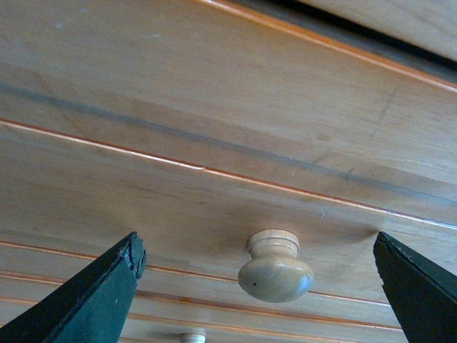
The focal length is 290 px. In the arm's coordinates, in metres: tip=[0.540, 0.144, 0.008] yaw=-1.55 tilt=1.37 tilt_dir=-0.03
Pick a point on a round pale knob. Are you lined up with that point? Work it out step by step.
Round pale knob: at (275, 268)
Spot straight below the gripper: (251, 238)
Gap right in the picture ≈ 0.006 m
Gap up in the picture ≈ -0.013 m
Picture right, in the arm's axes = (cos(yaw), sin(yaw)) = (cos(-1.55), sin(-1.55)) = (0.021, -1.000)
Picture up, in the arm's axes = (-sin(yaw), cos(yaw)) = (1.000, 0.021)
Move = gap right · picture right + gap up · picture up = 0.006 · (0.021, -1.000) + (-0.013) · (1.000, 0.021) = (-0.013, -0.006) m
Target = tip + move = (0.540, 0.144) + (-0.013, -0.006) = (0.527, 0.138) m
Distance to move = √((-0.013)² + (-0.006)²) = 0.014 m
Lined up (within 0.02 m)? 0.014 < 0.02, so yes
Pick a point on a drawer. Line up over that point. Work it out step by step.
Drawer: at (215, 107)
Spot straight below the gripper: (251, 238)
Gap right in the picture ≈ -0.024 m
Gap up in the picture ≈ -0.003 m
Picture right, in the arm's axes = (cos(yaw), sin(yaw)) = (cos(-1.55), sin(-1.55)) = (0.021, -1.000)
Picture up, in the arm's axes = (-sin(yaw), cos(yaw)) = (1.000, 0.021)
Move = gap right · picture right + gap up · picture up = -0.024 · (0.021, -1.000) + (-0.003) · (1.000, 0.021) = (-0.004, 0.024) m
Target = tip + move = (0.540, 0.144) + (-0.004, 0.024) = (0.536, 0.168) m
Distance to move = √((-0.004)² + 0.024²) = 0.024 m
Already lined up (within 0.02 m)? 0.024 ≥ 0.02, so no
